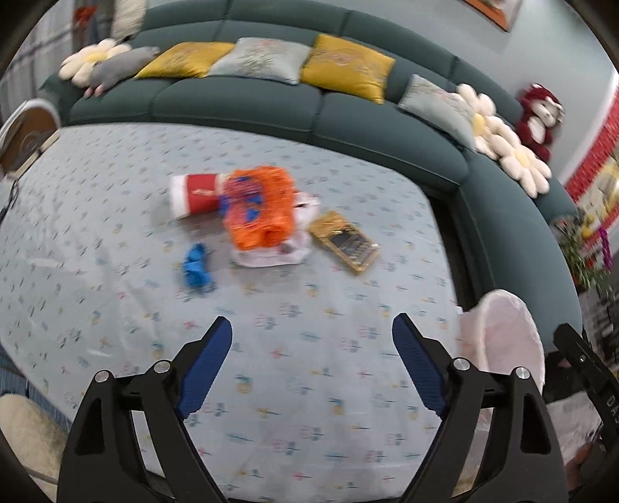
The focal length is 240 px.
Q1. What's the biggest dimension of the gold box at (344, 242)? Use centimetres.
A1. It's 9.6 cm long.

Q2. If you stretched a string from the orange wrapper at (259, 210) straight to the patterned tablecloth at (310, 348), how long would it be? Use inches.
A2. About 6.5 in apart.

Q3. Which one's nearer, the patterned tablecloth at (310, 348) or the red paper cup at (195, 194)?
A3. The patterned tablecloth, by the look of it.

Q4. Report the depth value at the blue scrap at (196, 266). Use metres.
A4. Depth: 0.238 m.

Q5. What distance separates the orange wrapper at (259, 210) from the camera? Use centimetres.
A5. I'd estimate 27.2 cm.

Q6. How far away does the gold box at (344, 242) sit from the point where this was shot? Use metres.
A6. Maybe 0.317 m.

